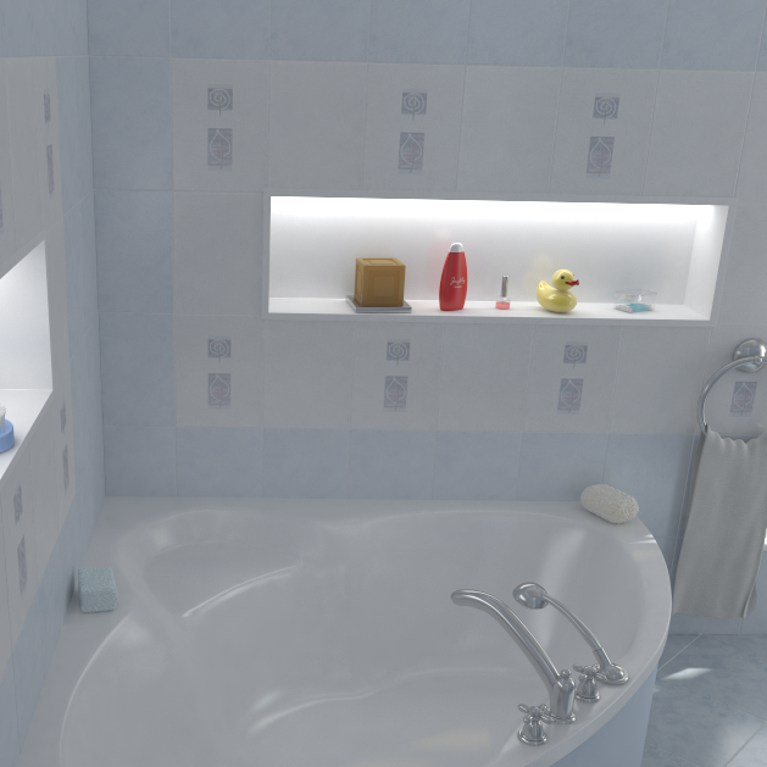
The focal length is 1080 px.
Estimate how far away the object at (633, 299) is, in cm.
314.0
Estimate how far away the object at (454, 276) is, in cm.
306.7
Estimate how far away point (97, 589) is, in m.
2.556
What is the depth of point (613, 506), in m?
3.096
